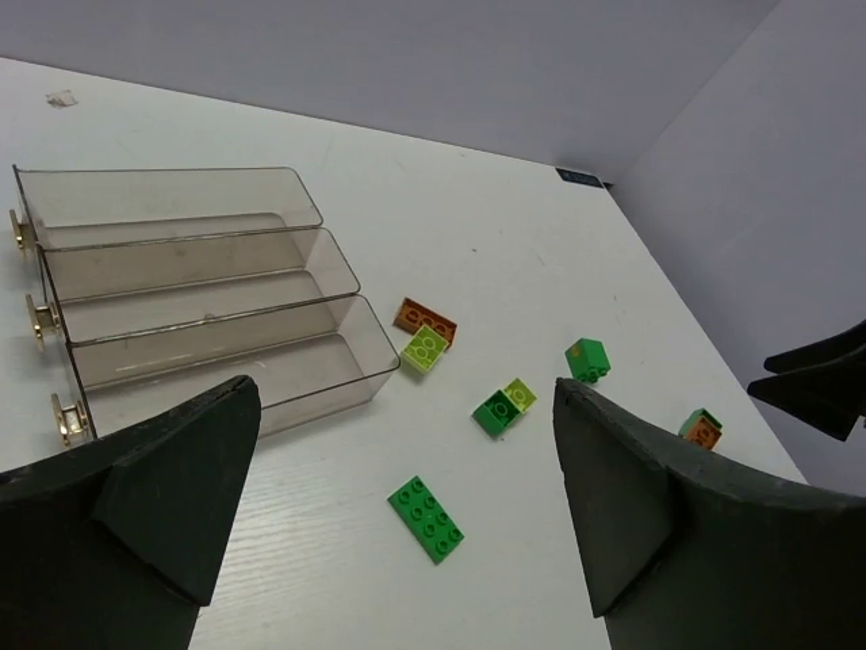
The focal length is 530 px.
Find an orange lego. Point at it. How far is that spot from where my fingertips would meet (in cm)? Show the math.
Where the fingertips would meet: pixel (403, 389), depth ≈ 14.9 cm
Orange lego: pixel (413, 314), depth ≈ 55.4 cm
Ahead = object depth − fingertip depth = 55.4 − 14.9 = 40.5 cm
Right of the fingertips ≈ -0.5 cm
Down from the fingertips ≈ -3.2 cm
Total distance = √(ahead² + right² + down²) = √(40.5² + (-0.5)² + (-3.2)²) = 40.6 cm
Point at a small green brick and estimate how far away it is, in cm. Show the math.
Pixel: (413, 501)
Opposite edges: (402, 488), (450, 551)
Size in the image = √((450 − 402)² + (551 − 488)²) = 79 px
Actual size ≈ 6.2 cm
Distance from the camera = focal length × actual size ÷ size in the image = 530 × 6.2 ÷ 79 = 41.6 cm
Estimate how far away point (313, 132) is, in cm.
67.4
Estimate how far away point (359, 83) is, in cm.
67.2
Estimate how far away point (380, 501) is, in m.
0.430
